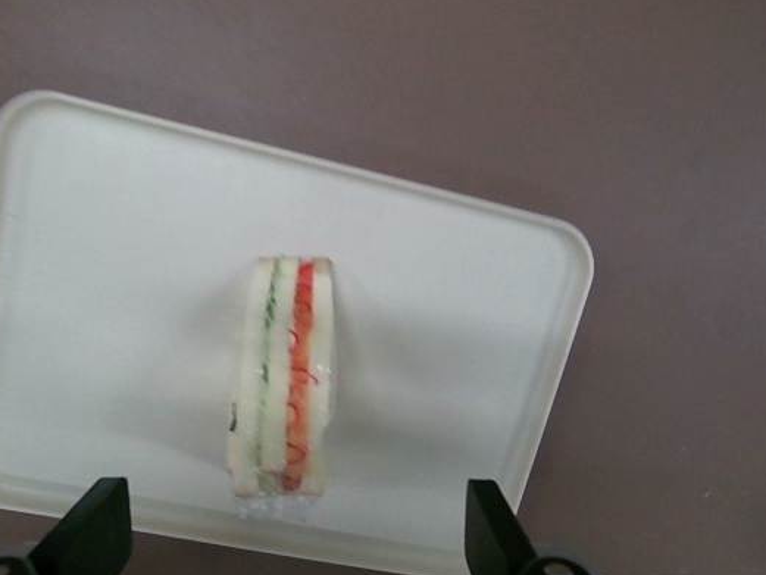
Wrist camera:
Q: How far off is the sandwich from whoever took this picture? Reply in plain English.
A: 0.311 m or so.
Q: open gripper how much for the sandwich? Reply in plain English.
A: roughly 0.053 m
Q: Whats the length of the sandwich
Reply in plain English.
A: close to 0.139 m
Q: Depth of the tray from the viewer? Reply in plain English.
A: That's 0.355 m.
